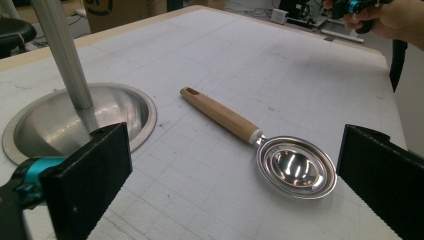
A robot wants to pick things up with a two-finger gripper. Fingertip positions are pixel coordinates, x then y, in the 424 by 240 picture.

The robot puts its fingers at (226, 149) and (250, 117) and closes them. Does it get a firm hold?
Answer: Yes

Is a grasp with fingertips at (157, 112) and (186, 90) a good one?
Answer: No

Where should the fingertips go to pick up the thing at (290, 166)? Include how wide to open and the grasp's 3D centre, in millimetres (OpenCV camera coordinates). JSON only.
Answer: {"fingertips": [[235, 153], [264, 126]], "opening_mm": 60, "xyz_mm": [43, 20, 238]}

